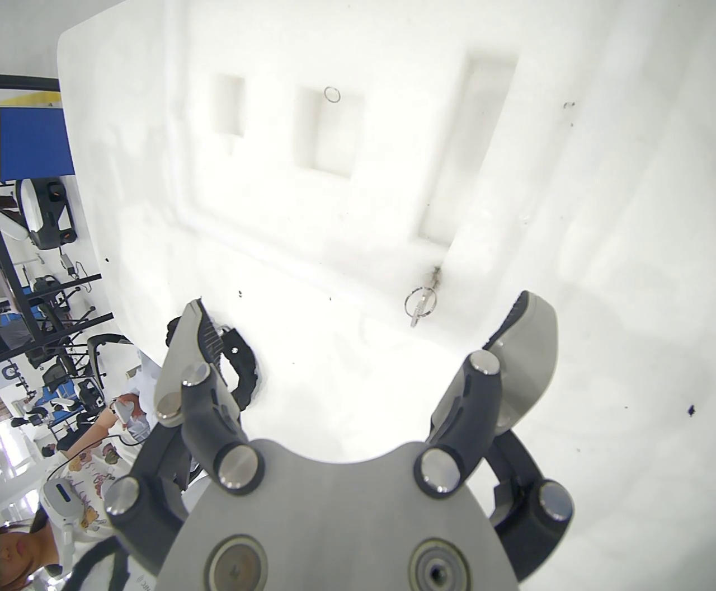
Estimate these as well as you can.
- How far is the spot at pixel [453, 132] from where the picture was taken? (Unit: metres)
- 0.132 m.
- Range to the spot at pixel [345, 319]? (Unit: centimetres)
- 25.5 cm.
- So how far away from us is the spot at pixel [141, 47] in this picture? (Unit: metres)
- 0.268 m.
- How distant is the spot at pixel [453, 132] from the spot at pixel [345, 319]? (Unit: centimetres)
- 17.5 cm.
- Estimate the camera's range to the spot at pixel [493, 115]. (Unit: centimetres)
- 12.1 cm.
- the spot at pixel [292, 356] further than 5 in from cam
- Yep.
